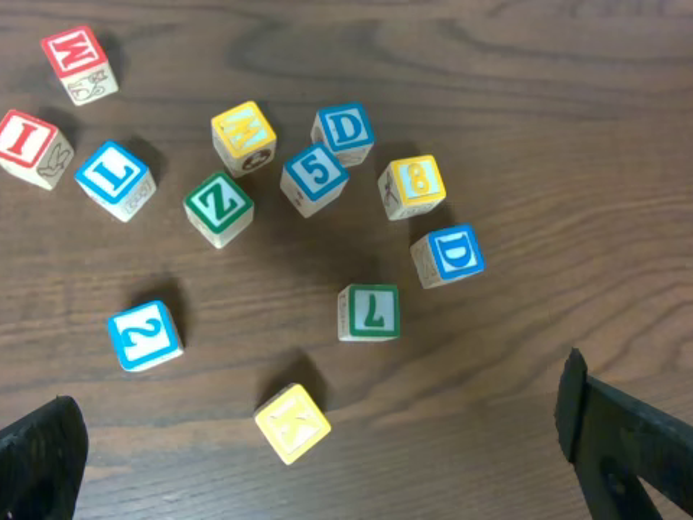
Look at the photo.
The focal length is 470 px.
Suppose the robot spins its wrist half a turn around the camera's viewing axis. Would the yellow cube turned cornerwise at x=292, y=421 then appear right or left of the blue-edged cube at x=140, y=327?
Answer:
left
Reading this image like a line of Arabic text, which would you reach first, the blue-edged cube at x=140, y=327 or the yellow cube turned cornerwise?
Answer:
the yellow cube turned cornerwise
